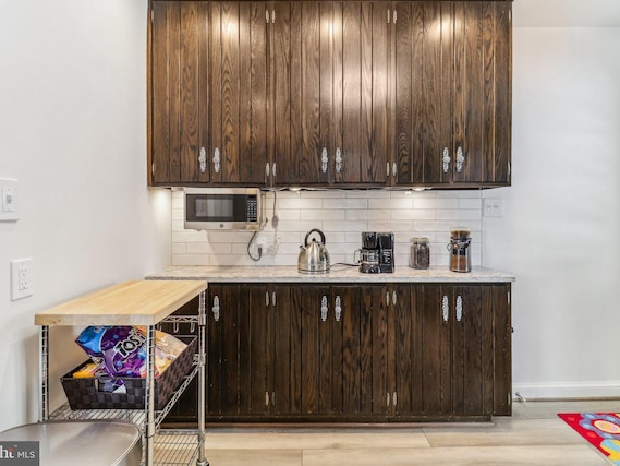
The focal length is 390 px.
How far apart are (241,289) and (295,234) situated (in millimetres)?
660

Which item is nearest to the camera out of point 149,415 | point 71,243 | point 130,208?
point 149,415

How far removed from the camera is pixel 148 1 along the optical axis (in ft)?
7.85

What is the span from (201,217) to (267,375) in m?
1.04

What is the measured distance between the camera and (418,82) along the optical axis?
2.40 metres

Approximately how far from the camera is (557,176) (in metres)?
2.77

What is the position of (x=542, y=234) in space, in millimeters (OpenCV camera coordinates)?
(1687, 8, 2789)

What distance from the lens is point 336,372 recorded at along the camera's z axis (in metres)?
2.31

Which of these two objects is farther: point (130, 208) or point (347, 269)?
point (347, 269)

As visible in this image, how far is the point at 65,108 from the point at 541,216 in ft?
9.69

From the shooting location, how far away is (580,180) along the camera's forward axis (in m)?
2.77

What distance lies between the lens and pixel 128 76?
2130mm

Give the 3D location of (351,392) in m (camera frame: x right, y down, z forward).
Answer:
(0.25, 0.96, 2.31)

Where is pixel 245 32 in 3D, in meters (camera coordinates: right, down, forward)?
(-0.40, -1.25, 2.40)

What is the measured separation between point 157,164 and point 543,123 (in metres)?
2.68

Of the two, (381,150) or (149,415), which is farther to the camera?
(381,150)

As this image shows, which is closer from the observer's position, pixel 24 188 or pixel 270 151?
pixel 24 188

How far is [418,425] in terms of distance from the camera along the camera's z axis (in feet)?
7.69

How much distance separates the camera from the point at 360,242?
2.80 metres

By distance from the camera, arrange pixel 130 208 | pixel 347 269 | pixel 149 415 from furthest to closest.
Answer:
pixel 347 269, pixel 130 208, pixel 149 415

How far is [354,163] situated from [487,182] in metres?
0.85

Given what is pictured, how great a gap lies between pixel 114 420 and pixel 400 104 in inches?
85.7

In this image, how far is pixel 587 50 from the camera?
2767 mm
